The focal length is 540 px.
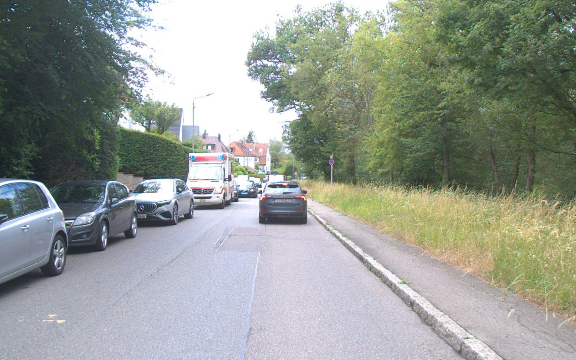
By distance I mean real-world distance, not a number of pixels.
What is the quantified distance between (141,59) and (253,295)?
1310 cm

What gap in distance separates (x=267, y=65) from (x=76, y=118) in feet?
139

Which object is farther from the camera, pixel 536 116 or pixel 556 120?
pixel 536 116

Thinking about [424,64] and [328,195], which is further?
[328,195]

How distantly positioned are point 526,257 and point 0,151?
13.2 m

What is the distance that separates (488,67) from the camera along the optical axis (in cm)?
1402

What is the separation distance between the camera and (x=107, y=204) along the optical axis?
11957 mm

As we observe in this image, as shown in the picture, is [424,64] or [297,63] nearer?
[424,64]

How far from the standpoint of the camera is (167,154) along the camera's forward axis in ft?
135

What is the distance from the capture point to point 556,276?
6.44m

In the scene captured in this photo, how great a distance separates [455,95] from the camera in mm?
20890

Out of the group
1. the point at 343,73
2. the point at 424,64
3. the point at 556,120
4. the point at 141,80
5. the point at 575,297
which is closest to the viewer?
the point at 575,297

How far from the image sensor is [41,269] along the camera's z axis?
7931 millimetres

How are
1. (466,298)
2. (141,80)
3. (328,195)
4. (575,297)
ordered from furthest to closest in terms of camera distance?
(328,195)
(141,80)
(466,298)
(575,297)

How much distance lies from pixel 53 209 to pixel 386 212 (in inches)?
420

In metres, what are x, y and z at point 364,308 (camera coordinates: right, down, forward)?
(0.93, 1.48, 6.59)

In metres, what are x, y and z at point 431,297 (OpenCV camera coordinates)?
(1.79, 1.40, 6.76)

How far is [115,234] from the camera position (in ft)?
40.6

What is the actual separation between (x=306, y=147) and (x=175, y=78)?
38.9m

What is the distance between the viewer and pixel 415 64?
939 inches

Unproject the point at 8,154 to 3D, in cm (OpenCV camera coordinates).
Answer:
(-759, -66, 1472)

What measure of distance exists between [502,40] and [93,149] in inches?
575

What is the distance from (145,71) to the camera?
17.0m
